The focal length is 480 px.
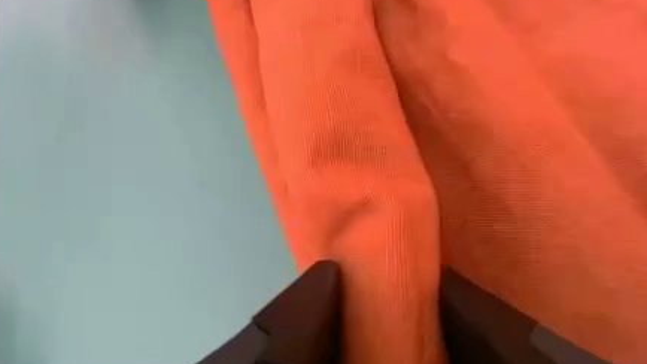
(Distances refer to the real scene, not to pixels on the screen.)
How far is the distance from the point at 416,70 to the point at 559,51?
0.039 meters

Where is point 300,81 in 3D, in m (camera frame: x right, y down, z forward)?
(-0.006, -0.026, 0.129)

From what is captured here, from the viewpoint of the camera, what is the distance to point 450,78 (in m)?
0.140

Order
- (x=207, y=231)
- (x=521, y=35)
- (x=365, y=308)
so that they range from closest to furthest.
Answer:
(x=365, y=308)
(x=521, y=35)
(x=207, y=231)

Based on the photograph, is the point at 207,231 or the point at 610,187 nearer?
the point at 610,187

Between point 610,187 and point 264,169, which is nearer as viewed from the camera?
point 610,187

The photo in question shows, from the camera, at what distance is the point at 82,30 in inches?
11.04

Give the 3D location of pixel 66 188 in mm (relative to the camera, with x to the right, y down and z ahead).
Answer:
(-136, 4, 259)

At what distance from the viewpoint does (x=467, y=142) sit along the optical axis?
0.134 meters

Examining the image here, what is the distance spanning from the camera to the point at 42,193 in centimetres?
27.2

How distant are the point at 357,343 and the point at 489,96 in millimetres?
79

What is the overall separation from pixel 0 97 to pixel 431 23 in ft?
0.983

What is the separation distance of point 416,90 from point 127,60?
0.554 feet

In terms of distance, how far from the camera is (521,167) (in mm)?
125

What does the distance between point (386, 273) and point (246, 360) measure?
0.125 ft

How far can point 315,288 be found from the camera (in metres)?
0.088

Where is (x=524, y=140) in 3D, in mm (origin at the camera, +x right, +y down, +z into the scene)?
(52, -11, 126)

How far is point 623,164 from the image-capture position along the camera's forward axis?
0.117m

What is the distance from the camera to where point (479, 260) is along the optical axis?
0.127 m

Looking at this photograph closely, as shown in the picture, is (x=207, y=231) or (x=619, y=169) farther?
(x=207, y=231)

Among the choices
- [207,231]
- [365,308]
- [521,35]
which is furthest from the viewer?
[207,231]

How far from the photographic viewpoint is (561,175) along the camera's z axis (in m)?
0.120
